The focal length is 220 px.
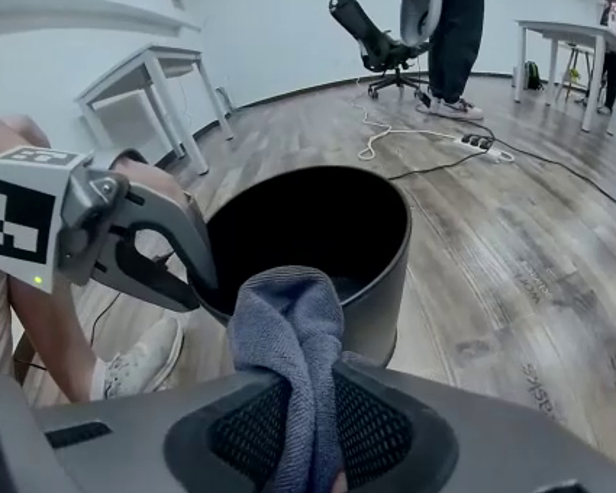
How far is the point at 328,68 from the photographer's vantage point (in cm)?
278.0

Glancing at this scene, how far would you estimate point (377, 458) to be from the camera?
61 millimetres

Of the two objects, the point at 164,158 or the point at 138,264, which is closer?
the point at 138,264

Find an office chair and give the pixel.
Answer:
(371, 32)

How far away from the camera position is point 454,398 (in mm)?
60

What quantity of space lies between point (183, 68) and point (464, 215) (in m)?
1.89

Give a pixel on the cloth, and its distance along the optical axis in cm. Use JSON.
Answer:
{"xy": [289, 364], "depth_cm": 9.5}

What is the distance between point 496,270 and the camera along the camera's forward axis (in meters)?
0.37

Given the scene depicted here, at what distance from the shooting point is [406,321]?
0.36 m

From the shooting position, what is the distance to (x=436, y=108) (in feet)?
4.01

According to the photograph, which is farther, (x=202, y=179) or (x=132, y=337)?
(x=202, y=179)

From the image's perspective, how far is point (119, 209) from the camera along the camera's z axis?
140 millimetres

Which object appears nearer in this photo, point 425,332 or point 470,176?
point 425,332

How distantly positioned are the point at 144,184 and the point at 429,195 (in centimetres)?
67.4

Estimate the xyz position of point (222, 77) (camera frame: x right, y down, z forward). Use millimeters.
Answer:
(-1326, -2610, 2836)

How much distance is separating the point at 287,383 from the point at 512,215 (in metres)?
0.69

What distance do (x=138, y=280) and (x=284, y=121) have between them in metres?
2.00

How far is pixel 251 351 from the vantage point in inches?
3.90

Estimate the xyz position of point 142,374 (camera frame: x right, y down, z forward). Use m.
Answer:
(-0.313, 0.237, 0.321)
